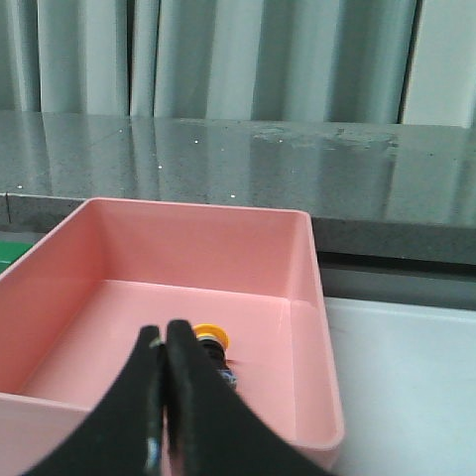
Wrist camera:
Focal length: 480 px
To line up with the pink bin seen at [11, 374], the gripper must shift left.
In the gripper's camera frame, the direction toward the pink bin is down.
The forward offset of the pink bin from the gripper's fingertips along the tool axis is 22 cm.
